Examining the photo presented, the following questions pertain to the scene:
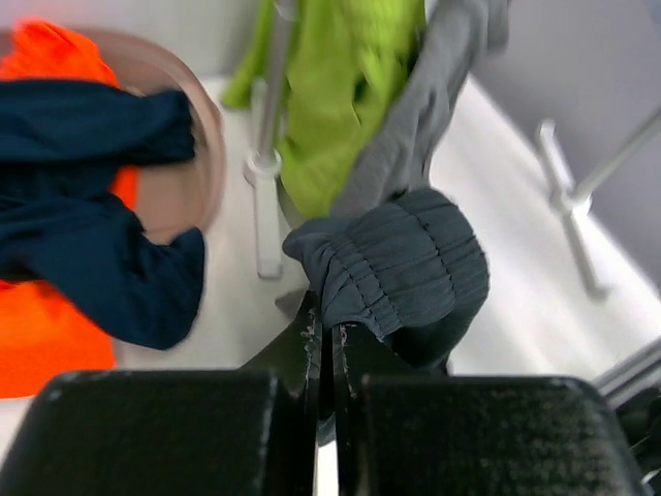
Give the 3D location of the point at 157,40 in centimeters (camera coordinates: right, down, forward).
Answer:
(-26.5, -31.7, 61.3)

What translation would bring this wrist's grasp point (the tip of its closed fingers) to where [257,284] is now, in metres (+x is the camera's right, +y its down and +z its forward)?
(-0.092, 0.031, 0.372)

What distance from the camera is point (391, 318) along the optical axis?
120 millimetres

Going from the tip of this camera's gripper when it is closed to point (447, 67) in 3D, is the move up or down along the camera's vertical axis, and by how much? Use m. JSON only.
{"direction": "up", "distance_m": 0.157}

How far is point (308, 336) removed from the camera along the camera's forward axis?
9.6 cm

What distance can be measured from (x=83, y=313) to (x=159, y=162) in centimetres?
28.1

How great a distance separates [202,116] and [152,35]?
0.663ft

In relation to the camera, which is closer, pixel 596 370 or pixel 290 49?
pixel 290 49

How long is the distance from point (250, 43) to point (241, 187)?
274mm

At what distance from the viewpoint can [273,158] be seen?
57.6 centimetres

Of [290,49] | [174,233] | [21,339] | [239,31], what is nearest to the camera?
[21,339]

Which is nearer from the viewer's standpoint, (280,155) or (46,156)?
(46,156)

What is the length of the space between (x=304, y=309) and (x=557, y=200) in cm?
70.6

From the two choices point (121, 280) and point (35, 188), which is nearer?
point (121, 280)

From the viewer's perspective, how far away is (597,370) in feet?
1.792

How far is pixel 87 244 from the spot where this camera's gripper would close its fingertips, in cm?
29.9

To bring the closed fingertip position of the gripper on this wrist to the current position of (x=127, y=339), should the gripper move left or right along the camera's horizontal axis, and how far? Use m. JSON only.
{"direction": "left", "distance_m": 0.186}

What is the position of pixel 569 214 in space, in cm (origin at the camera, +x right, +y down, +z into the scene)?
(40.9, -5.5, 67.3)

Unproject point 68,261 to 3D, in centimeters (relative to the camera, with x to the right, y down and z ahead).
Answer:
(-22.9, 1.3, 34.9)

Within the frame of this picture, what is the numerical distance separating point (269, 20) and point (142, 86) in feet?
0.692

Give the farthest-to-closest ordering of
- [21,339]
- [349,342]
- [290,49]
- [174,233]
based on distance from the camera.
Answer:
[174,233] → [290,49] → [21,339] → [349,342]

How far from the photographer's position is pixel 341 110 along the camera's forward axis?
1.307 ft

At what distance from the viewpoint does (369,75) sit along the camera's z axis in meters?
0.336

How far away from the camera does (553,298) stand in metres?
0.595

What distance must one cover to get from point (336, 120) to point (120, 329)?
28.8 cm

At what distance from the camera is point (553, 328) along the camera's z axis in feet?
1.865

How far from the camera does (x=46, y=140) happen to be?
454 millimetres
